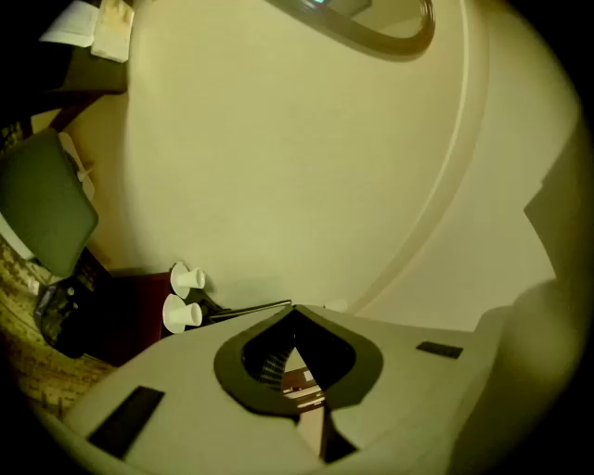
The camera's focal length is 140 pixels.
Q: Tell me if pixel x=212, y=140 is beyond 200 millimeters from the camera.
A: yes
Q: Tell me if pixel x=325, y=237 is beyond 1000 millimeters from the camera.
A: no
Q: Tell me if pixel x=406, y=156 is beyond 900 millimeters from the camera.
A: no
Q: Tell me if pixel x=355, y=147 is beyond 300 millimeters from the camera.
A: yes
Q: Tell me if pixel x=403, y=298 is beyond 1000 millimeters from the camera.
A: yes
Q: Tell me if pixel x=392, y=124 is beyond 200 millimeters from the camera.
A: yes
